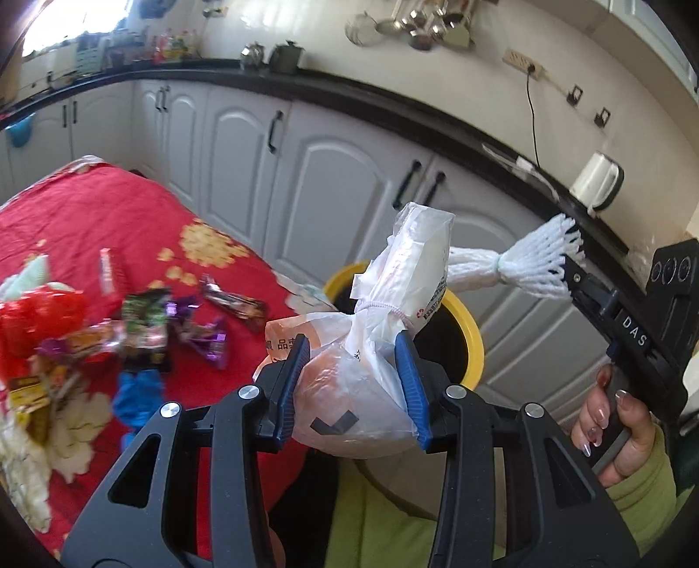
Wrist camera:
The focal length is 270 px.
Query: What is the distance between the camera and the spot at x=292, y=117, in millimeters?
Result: approx. 609 millimeters
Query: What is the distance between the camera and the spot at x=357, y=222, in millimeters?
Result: approx. 688 millimeters
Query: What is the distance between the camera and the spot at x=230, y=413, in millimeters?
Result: approx. 66 millimeters
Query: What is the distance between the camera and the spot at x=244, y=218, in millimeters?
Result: approx. 889 millimeters
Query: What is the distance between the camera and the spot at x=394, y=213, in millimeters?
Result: approx. 626 millimeters
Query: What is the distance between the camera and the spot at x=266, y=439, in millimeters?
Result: approx. 65 millimeters
